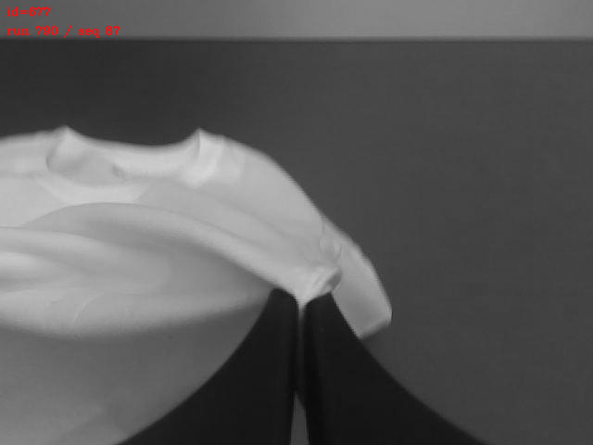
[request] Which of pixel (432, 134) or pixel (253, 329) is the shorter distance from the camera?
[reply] pixel (253, 329)
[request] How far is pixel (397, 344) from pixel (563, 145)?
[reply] roughly 239mm
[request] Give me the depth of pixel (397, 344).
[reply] roughly 384mm
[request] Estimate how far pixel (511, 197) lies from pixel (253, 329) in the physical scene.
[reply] roughly 379mm
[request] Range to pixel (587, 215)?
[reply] roughly 406mm
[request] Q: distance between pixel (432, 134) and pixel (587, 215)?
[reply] roughly 150mm
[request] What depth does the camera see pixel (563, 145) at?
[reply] roughly 426mm
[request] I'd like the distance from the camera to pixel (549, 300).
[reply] roughly 387mm
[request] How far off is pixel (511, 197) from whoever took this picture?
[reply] roughly 414mm
